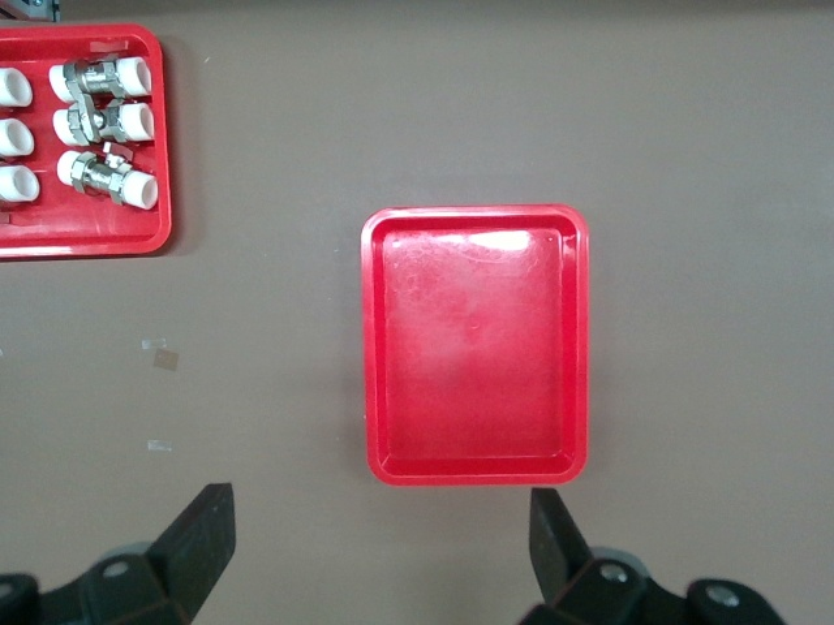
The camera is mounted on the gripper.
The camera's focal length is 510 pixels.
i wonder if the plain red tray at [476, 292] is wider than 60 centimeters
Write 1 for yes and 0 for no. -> 0
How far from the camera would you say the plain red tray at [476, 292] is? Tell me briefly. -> Approximately 62.0 centimeters.
